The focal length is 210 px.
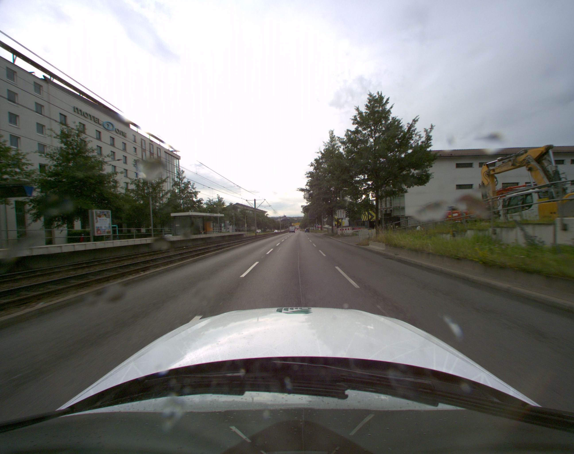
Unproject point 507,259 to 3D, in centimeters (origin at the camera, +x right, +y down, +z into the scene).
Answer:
(547, 83, 543)

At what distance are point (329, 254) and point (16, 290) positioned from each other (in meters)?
11.6

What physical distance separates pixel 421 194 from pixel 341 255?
28920 millimetres

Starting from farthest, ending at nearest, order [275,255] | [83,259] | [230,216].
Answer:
[230,216]
[83,259]
[275,255]

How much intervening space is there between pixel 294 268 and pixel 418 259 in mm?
5134

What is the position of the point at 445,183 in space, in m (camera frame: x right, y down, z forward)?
(24.07, -6.44, 33.36)

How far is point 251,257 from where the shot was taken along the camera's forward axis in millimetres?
11062

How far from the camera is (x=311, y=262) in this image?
9.25m

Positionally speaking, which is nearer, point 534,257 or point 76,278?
point 534,257

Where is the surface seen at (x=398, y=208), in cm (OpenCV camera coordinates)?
(1774, -275, 3545)

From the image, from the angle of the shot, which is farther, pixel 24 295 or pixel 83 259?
pixel 83 259

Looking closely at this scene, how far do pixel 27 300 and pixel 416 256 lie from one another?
41.9 feet

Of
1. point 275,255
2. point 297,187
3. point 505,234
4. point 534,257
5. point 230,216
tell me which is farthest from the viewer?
point 230,216

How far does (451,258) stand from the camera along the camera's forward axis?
7.36 m

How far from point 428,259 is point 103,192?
32835 millimetres

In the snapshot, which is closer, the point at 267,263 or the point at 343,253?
the point at 267,263

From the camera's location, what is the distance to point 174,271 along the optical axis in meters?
7.58

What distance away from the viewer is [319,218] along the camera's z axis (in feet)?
213

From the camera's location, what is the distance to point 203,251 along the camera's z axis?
17.3m

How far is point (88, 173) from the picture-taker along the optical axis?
80.5 ft

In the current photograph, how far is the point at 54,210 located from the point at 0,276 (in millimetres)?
18613

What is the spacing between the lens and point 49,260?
37.1 ft

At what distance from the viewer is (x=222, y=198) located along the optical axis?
6819cm
